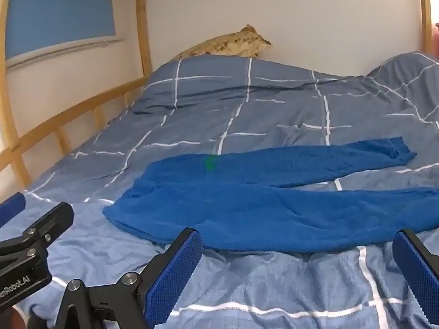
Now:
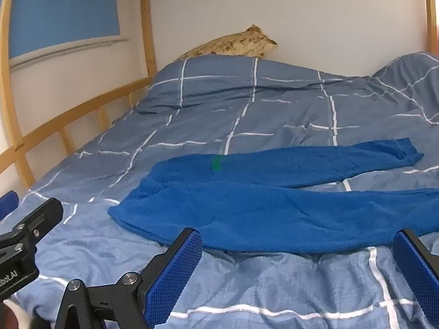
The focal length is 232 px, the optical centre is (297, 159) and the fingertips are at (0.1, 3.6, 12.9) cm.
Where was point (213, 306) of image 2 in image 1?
[203, 304]
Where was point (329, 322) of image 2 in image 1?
[318, 321]
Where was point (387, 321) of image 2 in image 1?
[376, 320]
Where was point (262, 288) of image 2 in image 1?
[251, 287]
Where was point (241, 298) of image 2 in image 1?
[231, 296]
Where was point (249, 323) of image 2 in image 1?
[238, 321]
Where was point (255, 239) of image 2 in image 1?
[246, 238]
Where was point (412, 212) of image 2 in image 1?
[402, 211]
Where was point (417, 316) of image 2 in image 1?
[406, 315]
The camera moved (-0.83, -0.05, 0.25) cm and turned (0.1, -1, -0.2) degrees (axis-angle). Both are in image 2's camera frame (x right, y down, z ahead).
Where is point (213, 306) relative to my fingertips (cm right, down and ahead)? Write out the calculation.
Match in image 1: (203, 304)
Lens distortion: too large to triangulate
Estimated depth ≈ 20.2 cm
Right of the camera ≈ -9.1 cm
Down from the camera ≈ 15.8 cm
Offset = (right, down, depth) − fingertips = (-9.1, 15.8, 20.2) − (0.1, 3.6, 12.9) = (-9.2, 12.2, 7.3) cm
Is that point where the fingertips would close? no
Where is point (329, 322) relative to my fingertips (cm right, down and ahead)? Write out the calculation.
Match in image 1: (318, 321)
Lens distortion: too large to triangulate
Estimated depth ≈ 18.4 cm
Right of the camera ≈ 3.2 cm
Down from the camera ≈ 15.9 cm
Offset = (right, down, depth) − fingertips = (3.2, 15.9, 18.4) − (0.1, 3.6, 12.9) = (3.1, 12.3, 5.5) cm
Is that point where the fingertips would close? no
